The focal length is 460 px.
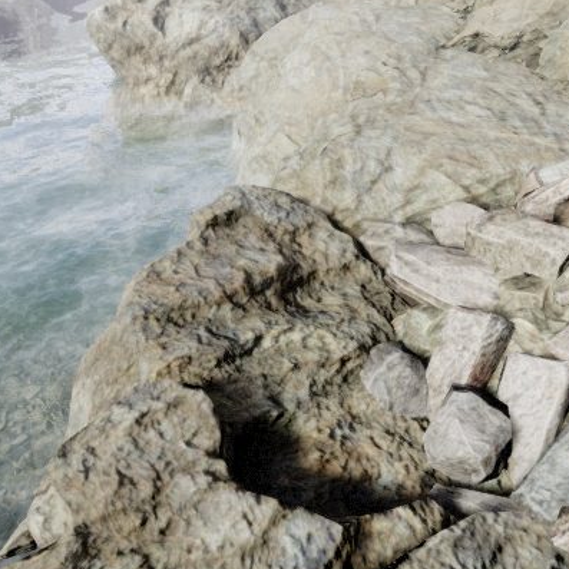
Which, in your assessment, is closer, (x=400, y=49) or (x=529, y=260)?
(x=529, y=260)

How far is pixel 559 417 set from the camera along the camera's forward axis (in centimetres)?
256

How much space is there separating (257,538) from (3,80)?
27328 mm

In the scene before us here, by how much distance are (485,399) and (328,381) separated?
35.7 inches

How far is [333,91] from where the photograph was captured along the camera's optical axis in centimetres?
683

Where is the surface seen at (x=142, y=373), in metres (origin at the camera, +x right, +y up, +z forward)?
(-0.88, -0.55, 2.72)

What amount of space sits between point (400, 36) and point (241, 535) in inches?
287

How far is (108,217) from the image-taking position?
996cm

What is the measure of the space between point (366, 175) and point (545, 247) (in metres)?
1.74

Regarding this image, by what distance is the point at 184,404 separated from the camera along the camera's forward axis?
2.31 metres

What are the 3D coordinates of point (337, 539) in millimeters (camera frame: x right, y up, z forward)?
(240, -1183, 2035)

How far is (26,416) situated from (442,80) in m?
5.85

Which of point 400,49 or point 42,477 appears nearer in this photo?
point 42,477

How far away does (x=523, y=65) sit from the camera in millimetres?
5886

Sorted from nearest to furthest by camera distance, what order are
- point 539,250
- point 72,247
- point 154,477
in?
point 154,477, point 539,250, point 72,247

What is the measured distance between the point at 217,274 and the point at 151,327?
0.66m

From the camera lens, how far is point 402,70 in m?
6.01

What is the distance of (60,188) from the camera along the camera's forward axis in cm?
1101

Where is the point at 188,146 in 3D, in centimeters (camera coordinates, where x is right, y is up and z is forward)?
(-218, 300, 1039)

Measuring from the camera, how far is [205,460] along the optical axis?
2165 millimetres

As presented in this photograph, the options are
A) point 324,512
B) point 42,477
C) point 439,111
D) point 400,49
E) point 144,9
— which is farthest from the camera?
point 144,9

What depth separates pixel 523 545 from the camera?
215 centimetres

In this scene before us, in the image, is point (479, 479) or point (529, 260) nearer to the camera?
point (479, 479)
